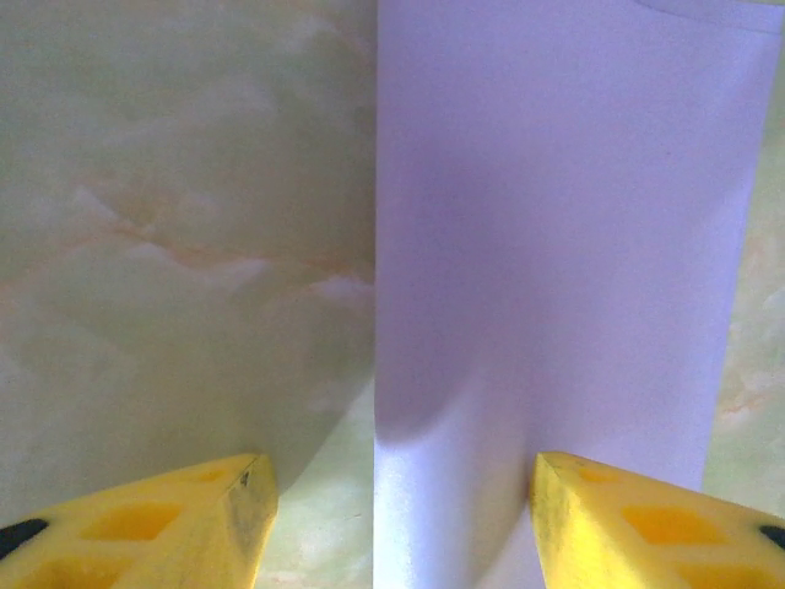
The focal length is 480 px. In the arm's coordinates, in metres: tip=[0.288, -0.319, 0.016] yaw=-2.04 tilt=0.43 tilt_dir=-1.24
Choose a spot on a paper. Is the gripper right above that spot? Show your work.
Paper: pixel (568, 153)
Where the gripper would land: (397, 443)
Offset right in the image ≈ 0.033 m
Offset up in the image ≈ 0.056 m
Image right, in the arm's axes = (cos(yaw), sin(yaw)) = (cos(-2.04), sin(-2.04)) = (-0.452, -0.892)
Image up, in the arm's axes = (-sin(yaw), cos(yaw)) = (0.892, -0.452)
Move = offset right * image right + offset up * image up = 0.033 * (-0.452, -0.892) + 0.056 * (0.892, -0.452) = (0.035, -0.055) m
Goal = tip + move = (0.288, -0.319) + (0.035, -0.055) = (0.323, -0.374) m
Distance to move = sqrt(0.035^2 + (-0.055)^2) = 0.065 m
Lined up (within 0.02 m)? 0.065 >= 0.02, so no
